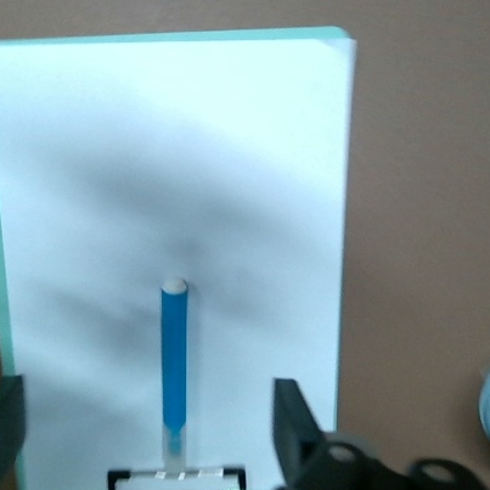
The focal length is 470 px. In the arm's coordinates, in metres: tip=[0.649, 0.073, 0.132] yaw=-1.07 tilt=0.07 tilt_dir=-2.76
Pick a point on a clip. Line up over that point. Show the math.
Clip: pixel (176, 485)
Going straight down, the gripper lands at: (166, 279)
Gap right in the picture: about 0.004 m
Gap up in the picture: about -0.149 m
Picture right, in the arm's axes = (cos(yaw), sin(yaw)) = (cos(-1.07), sin(-1.07)) = (0.480, -0.877)
Picture up, in the arm's axes = (-sin(yaw), cos(yaw)) = (0.877, 0.480)
Move = gap right * picture right + gap up * picture up = 0.004 * (0.480, -0.877) + (-0.149) * (0.877, 0.480) = (-0.129, -0.075) m
New position = tip + move = (0.649, 0.073) + (-0.129, -0.075) = (0.520, -0.002) m
Length of the move = sqrt((-0.129)^2 + (-0.075)^2) = 0.149 m
Lined up before the move (within 0.02 m)? 0.149 >= 0.02, so no
